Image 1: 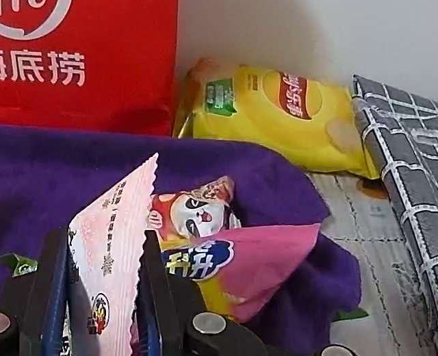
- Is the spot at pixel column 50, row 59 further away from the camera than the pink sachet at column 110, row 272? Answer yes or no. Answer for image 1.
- yes
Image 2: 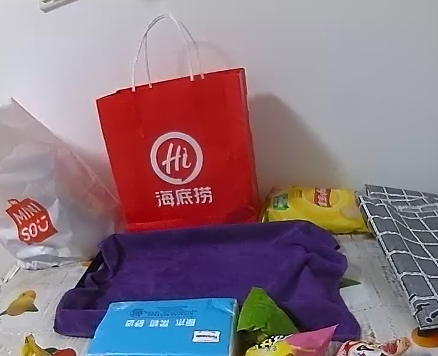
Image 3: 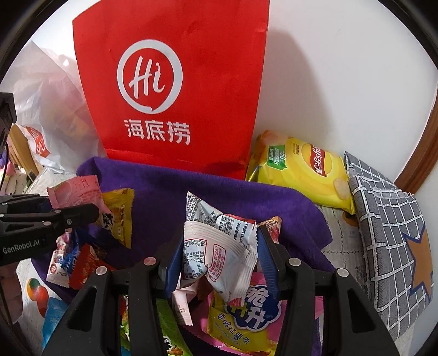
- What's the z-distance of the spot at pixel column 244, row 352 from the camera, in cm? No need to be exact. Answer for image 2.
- roughly 34 centimetres
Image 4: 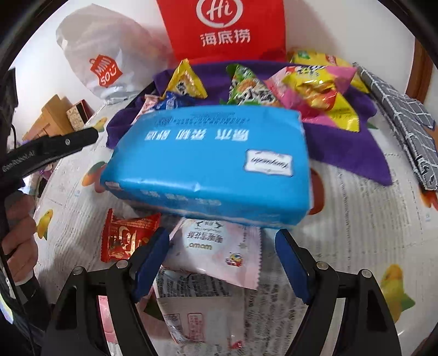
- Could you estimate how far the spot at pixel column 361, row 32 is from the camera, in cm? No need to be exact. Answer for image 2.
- roughly 59 centimetres
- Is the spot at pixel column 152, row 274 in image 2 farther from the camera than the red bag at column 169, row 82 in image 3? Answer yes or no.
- yes
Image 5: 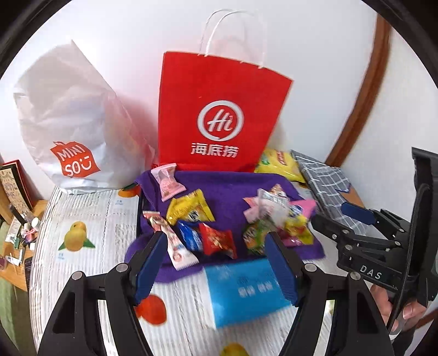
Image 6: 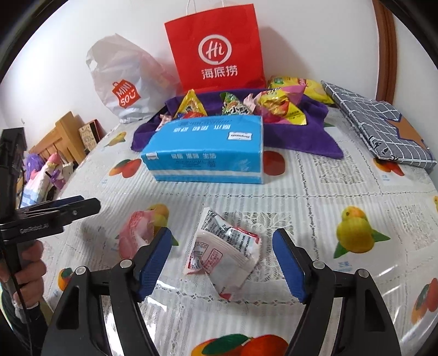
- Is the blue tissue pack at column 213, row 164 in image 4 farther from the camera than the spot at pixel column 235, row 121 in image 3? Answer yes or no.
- no
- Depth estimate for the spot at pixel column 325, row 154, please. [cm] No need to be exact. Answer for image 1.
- roughly 36 centimetres
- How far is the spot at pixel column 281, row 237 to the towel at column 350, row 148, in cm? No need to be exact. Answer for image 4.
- roughly 11 centimetres
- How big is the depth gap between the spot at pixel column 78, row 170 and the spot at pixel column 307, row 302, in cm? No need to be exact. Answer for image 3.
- roughly 15 centimetres
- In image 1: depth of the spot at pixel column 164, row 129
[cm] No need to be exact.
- roughly 32 centimetres
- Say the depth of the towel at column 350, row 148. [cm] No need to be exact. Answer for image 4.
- roughly 13 centimetres
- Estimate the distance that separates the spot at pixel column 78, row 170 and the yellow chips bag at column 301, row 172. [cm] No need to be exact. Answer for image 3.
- roughly 34 centimetres
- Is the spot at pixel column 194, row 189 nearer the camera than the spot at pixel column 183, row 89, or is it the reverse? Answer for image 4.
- the spot at pixel column 194, row 189
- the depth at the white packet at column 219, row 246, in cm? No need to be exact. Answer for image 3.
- roughly 9 centimetres
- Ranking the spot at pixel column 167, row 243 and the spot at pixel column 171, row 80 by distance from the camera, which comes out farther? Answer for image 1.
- the spot at pixel column 171, row 80
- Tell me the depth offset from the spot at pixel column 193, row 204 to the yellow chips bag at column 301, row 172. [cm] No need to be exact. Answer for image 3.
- roughly 10 centimetres
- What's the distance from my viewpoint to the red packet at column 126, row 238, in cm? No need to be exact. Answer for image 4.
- roughly 12 centimetres
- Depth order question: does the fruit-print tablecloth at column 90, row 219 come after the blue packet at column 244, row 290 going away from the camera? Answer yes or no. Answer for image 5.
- yes
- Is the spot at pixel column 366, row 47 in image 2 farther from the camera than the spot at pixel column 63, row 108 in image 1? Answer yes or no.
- yes
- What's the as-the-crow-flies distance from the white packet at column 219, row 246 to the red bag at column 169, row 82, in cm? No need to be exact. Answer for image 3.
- roughly 15 centimetres
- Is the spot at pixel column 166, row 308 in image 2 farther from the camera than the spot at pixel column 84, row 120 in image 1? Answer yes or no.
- yes
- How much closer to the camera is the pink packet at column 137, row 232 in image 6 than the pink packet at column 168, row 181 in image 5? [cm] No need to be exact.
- 18 centimetres
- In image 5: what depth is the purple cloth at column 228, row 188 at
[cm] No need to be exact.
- roughly 38 centimetres
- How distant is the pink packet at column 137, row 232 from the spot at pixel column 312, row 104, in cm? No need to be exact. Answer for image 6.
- roughly 34 centimetres
